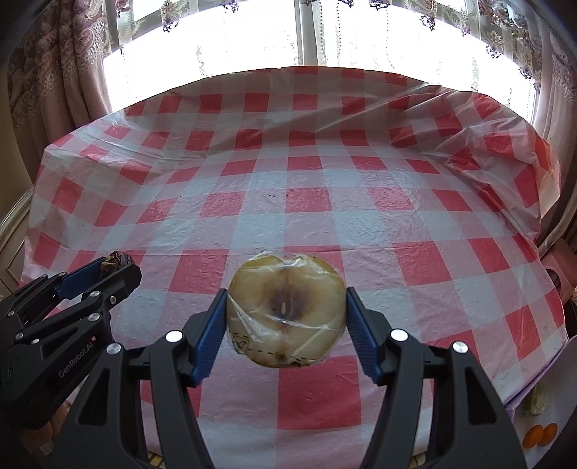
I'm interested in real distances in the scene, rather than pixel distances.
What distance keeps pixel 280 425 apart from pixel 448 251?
0.233 metres

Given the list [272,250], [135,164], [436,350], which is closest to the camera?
[436,350]

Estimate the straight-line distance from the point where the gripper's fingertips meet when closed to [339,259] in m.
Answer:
0.093

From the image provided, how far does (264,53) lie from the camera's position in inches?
19.29

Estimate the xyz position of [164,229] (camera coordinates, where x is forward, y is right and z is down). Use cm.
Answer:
(26.1, -16.3, -1.0)

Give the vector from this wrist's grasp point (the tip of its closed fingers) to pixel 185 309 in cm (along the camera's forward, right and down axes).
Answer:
(4.9, -9.3, 2.8)

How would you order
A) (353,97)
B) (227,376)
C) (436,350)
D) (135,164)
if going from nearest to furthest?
(436,350) → (227,376) → (135,164) → (353,97)

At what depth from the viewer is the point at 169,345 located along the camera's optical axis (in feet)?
0.220

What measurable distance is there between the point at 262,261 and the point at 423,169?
1.213 feet

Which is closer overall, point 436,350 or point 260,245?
point 436,350

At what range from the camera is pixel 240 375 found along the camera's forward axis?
136mm

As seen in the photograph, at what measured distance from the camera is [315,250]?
21.9 centimetres

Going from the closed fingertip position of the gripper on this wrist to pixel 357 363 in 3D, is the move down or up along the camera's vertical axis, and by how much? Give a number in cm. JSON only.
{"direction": "down", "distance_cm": 5.5}

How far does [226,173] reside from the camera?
0.357 metres

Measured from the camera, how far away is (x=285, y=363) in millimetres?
90

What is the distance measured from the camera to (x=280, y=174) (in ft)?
1.107

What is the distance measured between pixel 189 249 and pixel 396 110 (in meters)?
0.491

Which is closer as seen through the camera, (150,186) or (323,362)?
(323,362)

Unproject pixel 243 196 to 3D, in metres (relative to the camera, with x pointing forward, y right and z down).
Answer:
(0.299, -0.060, -0.057)

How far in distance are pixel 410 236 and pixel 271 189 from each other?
19.2 centimetres

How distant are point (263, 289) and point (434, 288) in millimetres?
164

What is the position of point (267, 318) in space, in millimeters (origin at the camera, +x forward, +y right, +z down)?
(101, -9, 39)

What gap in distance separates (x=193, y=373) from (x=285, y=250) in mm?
167

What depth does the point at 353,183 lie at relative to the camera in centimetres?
30.7

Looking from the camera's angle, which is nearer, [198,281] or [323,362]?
[323,362]

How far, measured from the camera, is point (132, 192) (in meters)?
0.340

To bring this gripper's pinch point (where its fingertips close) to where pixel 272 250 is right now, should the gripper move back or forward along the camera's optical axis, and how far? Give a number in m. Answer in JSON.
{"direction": "forward", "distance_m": 0.093}
